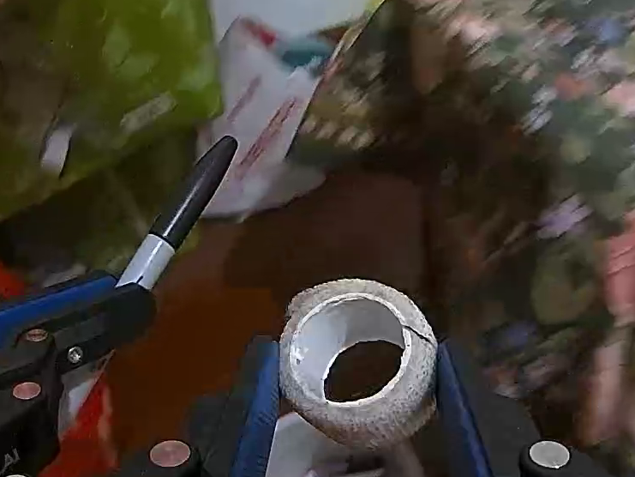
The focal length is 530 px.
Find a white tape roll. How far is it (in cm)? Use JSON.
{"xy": [331, 316], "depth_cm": 12.6}
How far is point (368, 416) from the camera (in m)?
0.11
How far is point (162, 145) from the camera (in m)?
0.76
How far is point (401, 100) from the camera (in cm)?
44.6
